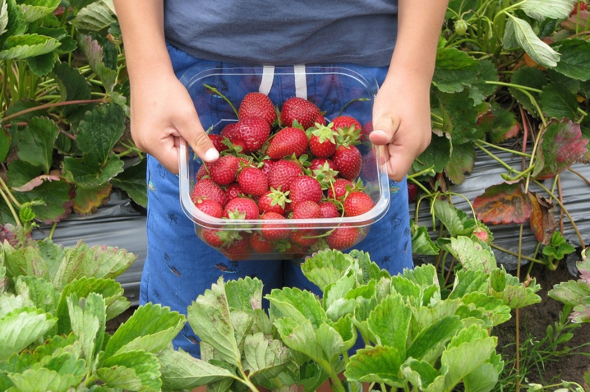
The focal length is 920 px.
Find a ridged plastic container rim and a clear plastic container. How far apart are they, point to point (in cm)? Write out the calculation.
Ridged plastic container rim: at (279, 222), depth ~ 71.9 cm
Clear plastic container: at (278, 95), depth ~ 84.3 cm
Offset across the image ~ 11.3 cm
Depth offset = 84.3 - 71.9 = 12.4 cm
Distance = sqrt(offset across the image**2 + depth offset**2) = sqrt(11.3**2 + 12.4**2) = 16.8 cm
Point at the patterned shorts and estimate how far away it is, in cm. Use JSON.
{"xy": [205, 265], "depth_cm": 86.1}
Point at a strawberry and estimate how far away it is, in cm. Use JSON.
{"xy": [298, 112], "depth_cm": 81.8}
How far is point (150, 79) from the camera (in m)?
0.77
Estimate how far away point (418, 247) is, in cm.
110.4
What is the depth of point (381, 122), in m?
0.76
